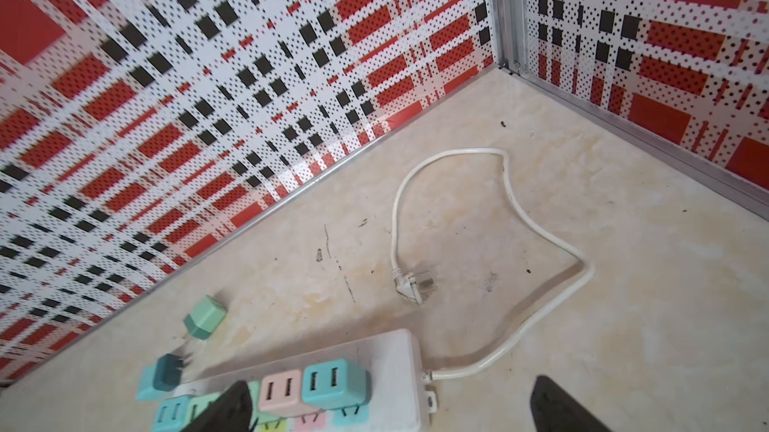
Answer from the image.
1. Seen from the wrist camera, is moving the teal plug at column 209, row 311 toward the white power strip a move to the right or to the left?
Right
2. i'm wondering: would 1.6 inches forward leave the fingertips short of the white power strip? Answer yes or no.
Yes
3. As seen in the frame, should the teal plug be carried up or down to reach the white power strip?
Down
